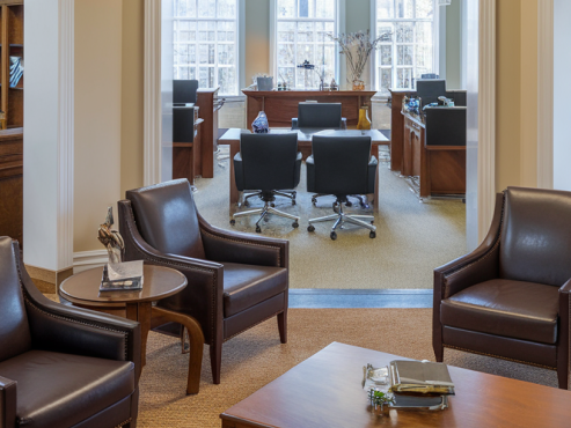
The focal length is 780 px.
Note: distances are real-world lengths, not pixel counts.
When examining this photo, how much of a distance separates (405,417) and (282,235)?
15.2ft

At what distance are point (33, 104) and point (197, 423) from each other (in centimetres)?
281

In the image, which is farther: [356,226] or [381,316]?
[356,226]

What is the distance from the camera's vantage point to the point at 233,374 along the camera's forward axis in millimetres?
3943

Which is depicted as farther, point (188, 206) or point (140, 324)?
point (188, 206)

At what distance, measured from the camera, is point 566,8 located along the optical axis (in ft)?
17.1

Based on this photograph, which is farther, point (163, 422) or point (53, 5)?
point (53, 5)

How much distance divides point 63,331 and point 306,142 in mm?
5657

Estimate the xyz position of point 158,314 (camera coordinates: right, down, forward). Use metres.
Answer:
(-0.60, 0.47, 3.69)

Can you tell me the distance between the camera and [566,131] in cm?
529

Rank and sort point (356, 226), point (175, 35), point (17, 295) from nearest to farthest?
point (17, 295), point (356, 226), point (175, 35)

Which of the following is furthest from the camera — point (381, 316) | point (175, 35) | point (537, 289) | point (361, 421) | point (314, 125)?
point (175, 35)

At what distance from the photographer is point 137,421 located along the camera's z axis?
11.1 feet

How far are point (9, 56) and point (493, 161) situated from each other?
19.7 feet

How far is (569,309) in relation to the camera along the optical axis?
3428 mm

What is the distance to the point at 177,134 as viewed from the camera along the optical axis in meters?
9.07

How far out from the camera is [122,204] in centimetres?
407

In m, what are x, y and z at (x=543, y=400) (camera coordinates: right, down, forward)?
(0.91, 0.66, 2.73)

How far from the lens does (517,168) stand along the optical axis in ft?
17.5

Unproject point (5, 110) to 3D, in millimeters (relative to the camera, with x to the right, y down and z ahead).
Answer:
(-3239, -1201, 9097)

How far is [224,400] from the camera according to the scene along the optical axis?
361cm

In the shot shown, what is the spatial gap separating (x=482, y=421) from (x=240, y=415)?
2.64 ft

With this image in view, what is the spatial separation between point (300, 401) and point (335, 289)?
2.79m
